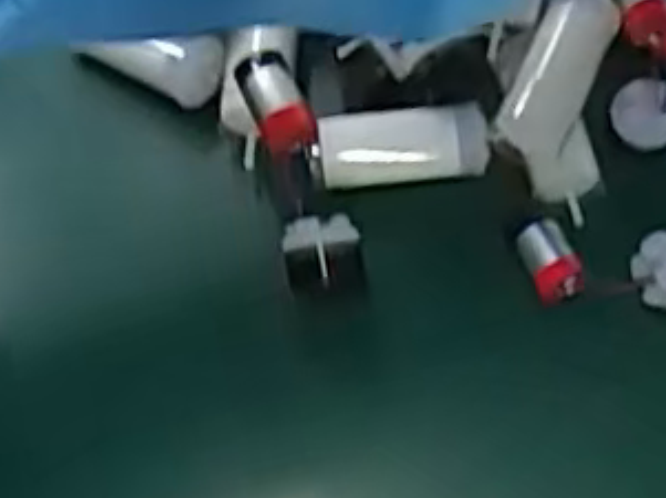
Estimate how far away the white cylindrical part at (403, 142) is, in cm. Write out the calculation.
Opposite edges: (317, 155), (488, 137)
True size ≈ 5.0 cm
Size in pixels = sqrt((488 - 317)^2 + (155 - 137)^2) = 172 px
Focal length ≈ 1230 px
Distance = focal length * true size / size in pixels = 1230 * 5.0 / 172 = 35.8 cm
